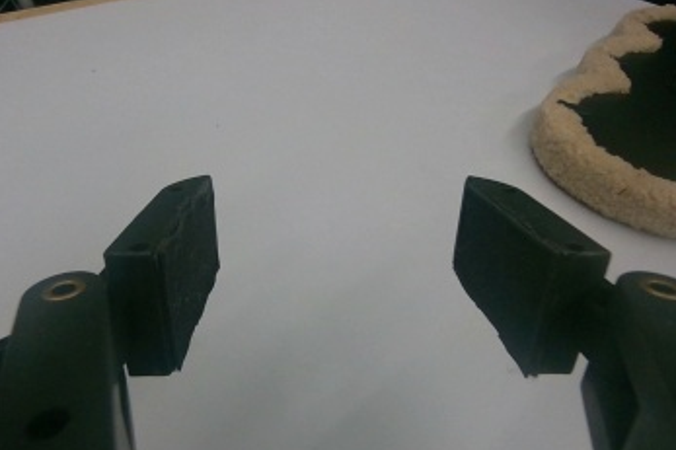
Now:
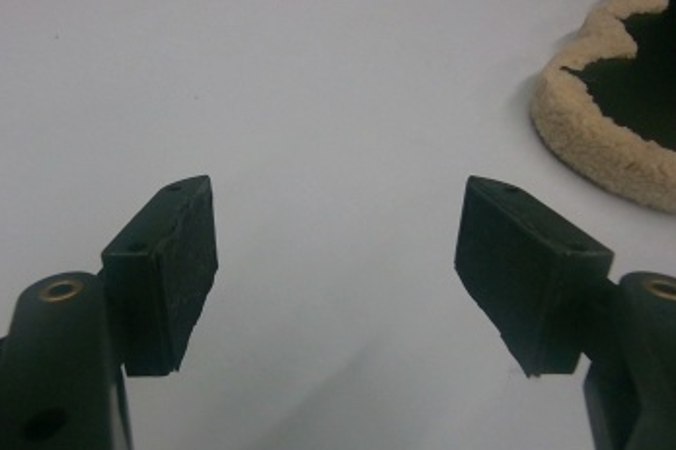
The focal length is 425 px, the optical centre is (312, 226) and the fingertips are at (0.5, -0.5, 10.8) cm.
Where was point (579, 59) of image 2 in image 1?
[575, 93]
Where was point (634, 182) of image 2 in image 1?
[626, 206]
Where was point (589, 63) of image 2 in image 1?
[584, 97]
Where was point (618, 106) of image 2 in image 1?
[612, 137]
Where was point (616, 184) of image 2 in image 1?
[610, 208]
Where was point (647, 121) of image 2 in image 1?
[639, 151]
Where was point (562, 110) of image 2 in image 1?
[558, 139]
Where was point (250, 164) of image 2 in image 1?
[257, 181]
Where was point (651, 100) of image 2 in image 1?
[643, 131]
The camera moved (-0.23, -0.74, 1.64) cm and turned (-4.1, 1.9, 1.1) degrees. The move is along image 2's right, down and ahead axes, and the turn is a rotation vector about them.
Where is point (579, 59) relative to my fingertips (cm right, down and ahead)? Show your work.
Match in image 1: (575, 93)
Lens distortion: small
Without the rotation = (575, 93) rotated by (4.1, -1.9, -1.1) degrees = (559, 57)
Disparity in x = 559 − 579 = -20 px
Pixels from centre = 559 − 312 = 247 px
Depth = (focal length × move right − pixels from centre × move ahead) ÷ disparity = (425 × (-0.23) − 247 × 1.64) ÷ (-20) = (-97.75 − 405.08) ÷ (-20) = -502.83 ÷ (-20) = 25.1 cm
Right of the camera ≈ 16.0 cm
Down from the camera ≈ -10.0 cm
From the fingertips = (right, down, depth) − fingertips = (16.0, -10.0, 25.1) − (0.5, -0.5, 10.8) = (15.5, -9.5, 14.3) cm
Would the fingertips close on that exact spot? no
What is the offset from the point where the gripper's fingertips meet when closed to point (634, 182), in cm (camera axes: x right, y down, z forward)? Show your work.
Match in image 1: (626, 206)
Lens distortion: small
Without the rotation = (626, 206) rotated by (4.1, -1.9, -1.1) degrees = (606, 170)
Disparity in x = 606 − 634 = -28 px
Pixels from centre = 606 − 312 = 294 px
Depth = (focal length × move right − pixels from centre × move ahead) ÷ disparity = (425 × (-0.23) − 294 × 1.64) ÷ (-28) = (-97.75 − 482.16) ÷ (-28) = -579.91 ÷ (-28) = 20.7 cm
Right of the camera ≈ 15.9 cm
Down from the camera ≈ -2.2 cm
From the fingertips = (right, down, depth) − fingertips = (15.9, -2.2, 20.7) − (0.5, -0.5, 10.8) = (15.4, -1.7, 9.9) cm
Would the fingertips close on that exact spot? no
